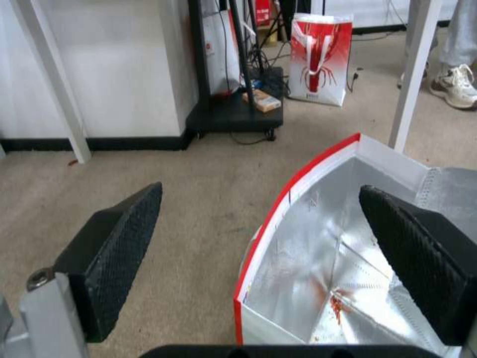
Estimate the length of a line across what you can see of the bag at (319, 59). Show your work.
Actual size ~ 27.3 cm
Endpoints: (291, 58), (348, 61)
Size in pixels = sqrt((348 - 291)**2 + (61 - 58)**2) = 57 px
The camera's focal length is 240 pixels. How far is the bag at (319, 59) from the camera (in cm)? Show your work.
Depth = focal length * actual size / size in pixels = 240 * 27.3 / 57 = 114.9 cm
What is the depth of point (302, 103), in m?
1.273
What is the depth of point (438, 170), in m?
0.273
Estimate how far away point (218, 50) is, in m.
1.033
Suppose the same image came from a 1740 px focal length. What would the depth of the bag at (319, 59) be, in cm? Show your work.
Depth = focal length * actual size / size in pixels = 1740 * 27.3 / 57 = 833.4 cm
